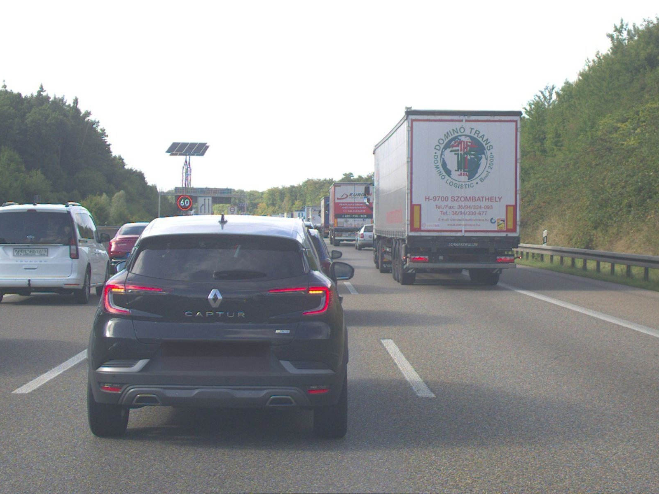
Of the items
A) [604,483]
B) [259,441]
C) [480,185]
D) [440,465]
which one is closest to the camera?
[604,483]

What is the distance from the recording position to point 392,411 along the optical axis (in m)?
11.4

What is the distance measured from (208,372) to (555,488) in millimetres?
2373

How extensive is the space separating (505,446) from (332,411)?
135 centimetres

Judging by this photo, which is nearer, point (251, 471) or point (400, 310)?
point (251, 471)

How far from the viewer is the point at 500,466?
350 inches

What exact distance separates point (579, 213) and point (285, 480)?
6200 centimetres

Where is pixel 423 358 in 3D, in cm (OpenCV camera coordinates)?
(105, 124, 1580)

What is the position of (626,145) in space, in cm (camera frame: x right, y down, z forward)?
(1580, -534, 7518)

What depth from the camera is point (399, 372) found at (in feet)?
46.9

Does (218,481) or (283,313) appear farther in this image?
(283,313)

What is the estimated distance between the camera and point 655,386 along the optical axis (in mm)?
13316

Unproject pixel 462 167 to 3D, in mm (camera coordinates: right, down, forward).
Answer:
(2934, -1748, 31160)

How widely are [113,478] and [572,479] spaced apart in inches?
108

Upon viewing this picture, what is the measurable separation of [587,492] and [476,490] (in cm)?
64

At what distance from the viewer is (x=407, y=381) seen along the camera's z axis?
44.3 ft

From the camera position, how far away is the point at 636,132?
75.4 m

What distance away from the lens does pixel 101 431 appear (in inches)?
369

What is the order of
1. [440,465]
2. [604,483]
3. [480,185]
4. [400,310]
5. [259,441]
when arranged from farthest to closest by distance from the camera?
[480,185] > [400,310] > [259,441] > [440,465] > [604,483]

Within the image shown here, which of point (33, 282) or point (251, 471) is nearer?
point (251, 471)

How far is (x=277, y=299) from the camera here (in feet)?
30.0

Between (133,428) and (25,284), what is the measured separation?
50.8 feet

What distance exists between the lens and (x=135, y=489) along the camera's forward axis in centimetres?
800
